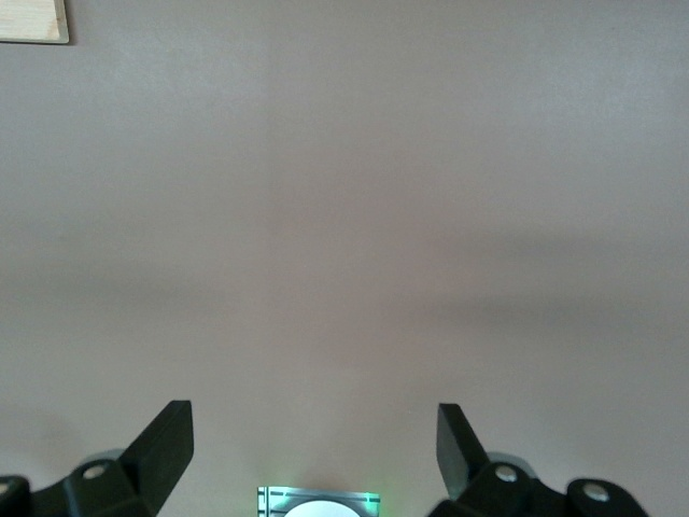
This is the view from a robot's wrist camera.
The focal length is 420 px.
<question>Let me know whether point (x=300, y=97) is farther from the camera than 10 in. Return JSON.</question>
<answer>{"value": true}</answer>
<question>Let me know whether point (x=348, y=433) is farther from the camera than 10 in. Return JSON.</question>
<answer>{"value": true}</answer>
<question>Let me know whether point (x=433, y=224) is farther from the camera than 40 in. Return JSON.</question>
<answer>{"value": false}</answer>
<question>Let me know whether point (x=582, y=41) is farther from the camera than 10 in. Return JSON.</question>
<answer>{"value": true}</answer>
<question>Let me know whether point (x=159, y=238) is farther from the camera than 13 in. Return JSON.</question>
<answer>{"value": true}</answer>
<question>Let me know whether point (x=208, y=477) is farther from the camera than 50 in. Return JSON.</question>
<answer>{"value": false}</answer>
